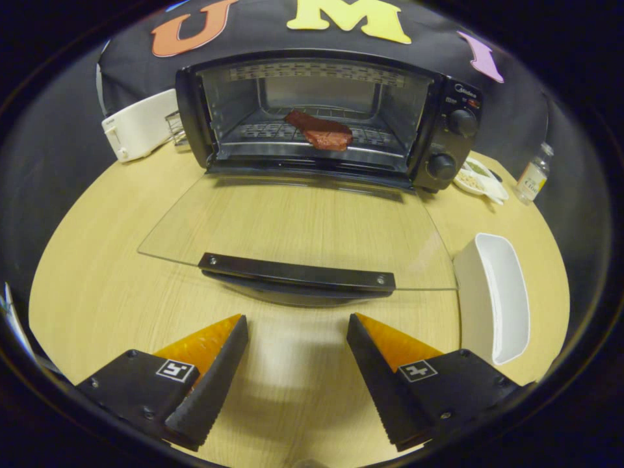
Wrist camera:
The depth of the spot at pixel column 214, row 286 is 16.3 cm.
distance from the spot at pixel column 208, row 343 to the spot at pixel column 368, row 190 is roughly 26.6 cm
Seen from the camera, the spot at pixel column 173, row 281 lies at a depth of 16.2 cm.
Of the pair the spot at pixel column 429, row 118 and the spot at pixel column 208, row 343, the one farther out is the spot at pixel column 429, row 118.
